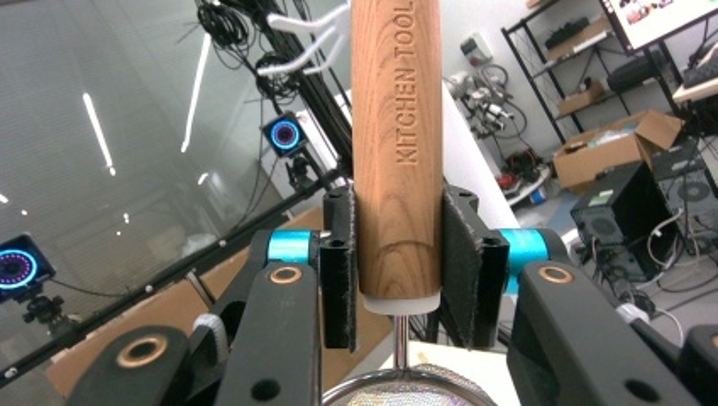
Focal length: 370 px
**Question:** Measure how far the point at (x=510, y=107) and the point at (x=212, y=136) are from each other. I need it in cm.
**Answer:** 249

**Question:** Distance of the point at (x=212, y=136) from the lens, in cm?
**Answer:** 287

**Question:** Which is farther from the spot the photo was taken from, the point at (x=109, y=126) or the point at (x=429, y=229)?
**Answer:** point at (x=109, y=126)

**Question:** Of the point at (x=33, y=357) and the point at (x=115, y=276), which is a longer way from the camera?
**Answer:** point at (x=115, y=276)

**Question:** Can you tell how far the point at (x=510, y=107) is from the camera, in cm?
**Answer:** 317

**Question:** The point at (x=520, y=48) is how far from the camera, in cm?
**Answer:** 296

